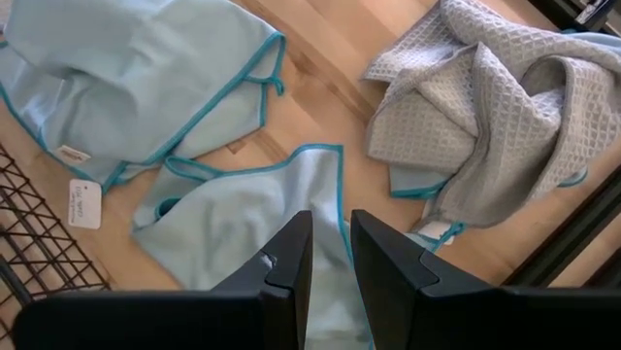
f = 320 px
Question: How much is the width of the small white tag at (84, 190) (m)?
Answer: Probably around 0.035 m.

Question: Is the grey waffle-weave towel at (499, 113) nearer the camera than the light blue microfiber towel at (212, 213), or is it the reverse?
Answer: The closer one is the grey waffle-weave towel.

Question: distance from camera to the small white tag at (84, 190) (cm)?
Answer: Roughly 32.6 cm from the viewpoint.

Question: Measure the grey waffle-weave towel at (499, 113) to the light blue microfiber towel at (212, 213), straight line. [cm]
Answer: About 26.8 cm.

